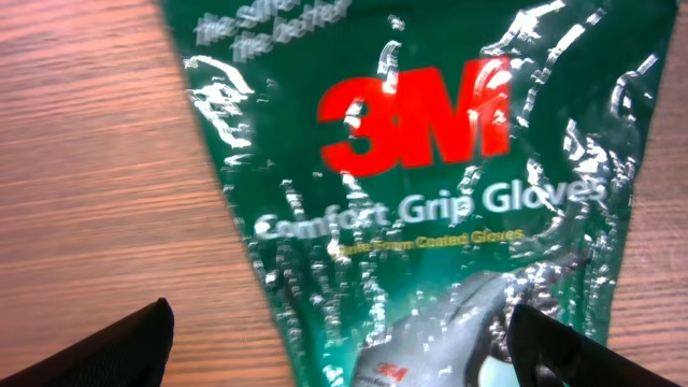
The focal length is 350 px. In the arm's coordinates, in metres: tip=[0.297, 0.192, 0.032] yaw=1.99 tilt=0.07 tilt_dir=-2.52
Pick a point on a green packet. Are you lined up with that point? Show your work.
Green packet: pixel (426, 125)
Where the gripper would land: (342, 253)
Offset right in the picture ≈ 0.027 m
Offset up in the picture ≈ 0.047 m
Picture right, in the arm's axes = (cos(yaw), sin(yaw)) = (cos(1.99), sin(1.99)) = (-0.407, 0.913)
Picture up, in the arm's axes = (-sin(yaw), cos(yaw)) = (-0.913, -0.407)
Move = offset right × picture right + offset up × picture up = 0.027 × (-0.407, 0.913) + 0.047 × (-0.913, -0.407) = (-0.054, 0.006) m
Goal = tip + move = (0.297, 0.192) + (-0.054, 0.006) = (0.243, 0.198) m
Distance to move = √((-0.054)² + 0.006²) = 0.054 m
Lined up (within 0.02 m)? 0.054 ≥ 0.02, so no
